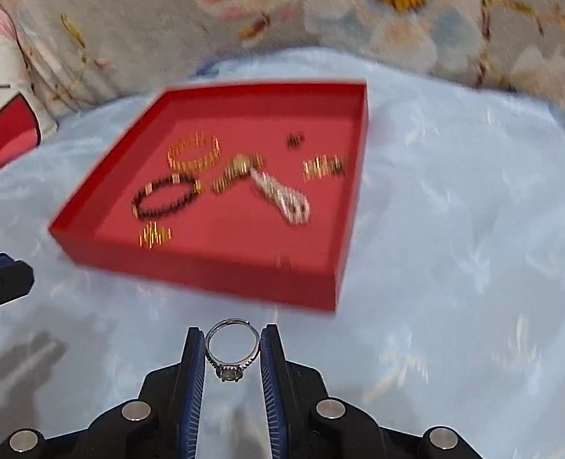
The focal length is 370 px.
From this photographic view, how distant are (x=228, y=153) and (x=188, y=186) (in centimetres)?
5.8

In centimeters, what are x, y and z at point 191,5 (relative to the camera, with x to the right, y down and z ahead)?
(-11.1, -29.9, 41.7)

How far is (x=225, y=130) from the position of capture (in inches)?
16.24

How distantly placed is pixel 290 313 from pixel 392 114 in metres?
0.249

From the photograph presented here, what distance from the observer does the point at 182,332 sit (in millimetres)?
240

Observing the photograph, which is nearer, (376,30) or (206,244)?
(206,244)

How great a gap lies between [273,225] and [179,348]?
126 millimetres

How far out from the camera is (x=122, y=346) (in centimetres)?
23.2

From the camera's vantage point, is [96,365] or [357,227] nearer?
[96,365]

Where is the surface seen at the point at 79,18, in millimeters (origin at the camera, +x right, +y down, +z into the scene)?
(-296, -331, 437)

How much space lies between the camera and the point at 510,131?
0.333m

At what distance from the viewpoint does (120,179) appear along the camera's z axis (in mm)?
356

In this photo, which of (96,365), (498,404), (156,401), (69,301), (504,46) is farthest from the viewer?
(504,46)

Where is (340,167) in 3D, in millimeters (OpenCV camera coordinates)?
(54, -57, 338)

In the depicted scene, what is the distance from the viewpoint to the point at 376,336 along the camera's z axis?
0.226 meters

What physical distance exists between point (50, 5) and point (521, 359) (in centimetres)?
71.1

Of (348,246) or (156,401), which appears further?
(348,246)

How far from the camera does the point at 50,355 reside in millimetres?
226

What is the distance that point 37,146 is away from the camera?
19.87 inches

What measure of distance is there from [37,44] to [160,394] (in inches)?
27.22

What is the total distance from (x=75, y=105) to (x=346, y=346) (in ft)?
2.077

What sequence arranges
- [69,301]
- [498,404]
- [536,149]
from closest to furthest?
[498,404]
[69,301]
[536,149]

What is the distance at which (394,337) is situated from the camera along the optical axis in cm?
22.3
